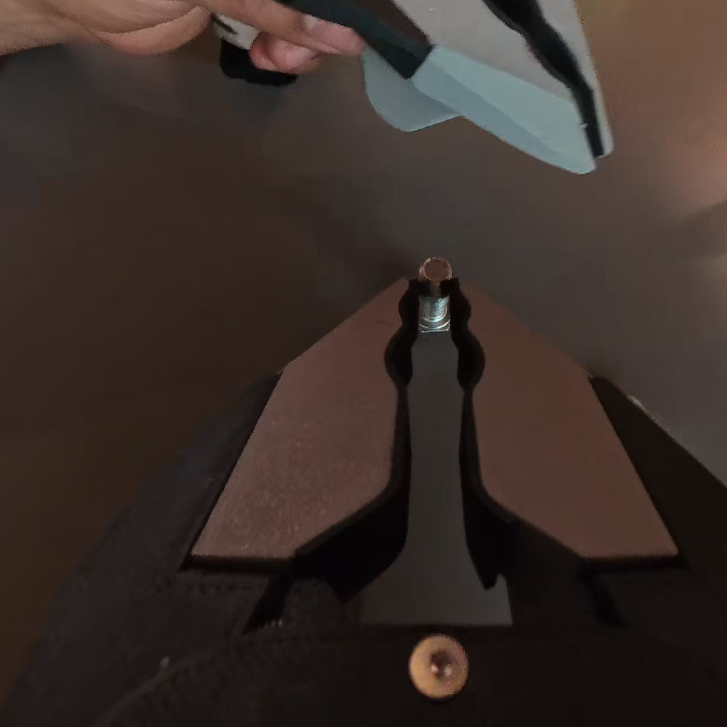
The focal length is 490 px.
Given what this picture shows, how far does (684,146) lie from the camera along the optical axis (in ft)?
0.64

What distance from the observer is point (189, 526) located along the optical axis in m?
0.07

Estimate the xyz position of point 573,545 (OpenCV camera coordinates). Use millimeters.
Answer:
(28, 24, 64)

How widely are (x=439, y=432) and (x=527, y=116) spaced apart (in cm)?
10.3

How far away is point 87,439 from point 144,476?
0.076ft

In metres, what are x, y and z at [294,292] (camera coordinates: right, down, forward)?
(-0.024, -0.028, 0.187)

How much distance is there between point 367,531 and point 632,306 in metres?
0.15

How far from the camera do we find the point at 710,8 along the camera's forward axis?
0.704ft

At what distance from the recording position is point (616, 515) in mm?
67

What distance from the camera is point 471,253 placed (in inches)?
7.36

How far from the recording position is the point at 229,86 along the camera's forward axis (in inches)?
8.57

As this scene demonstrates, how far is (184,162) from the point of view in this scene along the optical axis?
0.21 m

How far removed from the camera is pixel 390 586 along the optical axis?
0.518 ft

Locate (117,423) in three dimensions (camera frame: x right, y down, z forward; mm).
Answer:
(-79, 19, 178)

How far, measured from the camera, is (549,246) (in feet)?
0.61
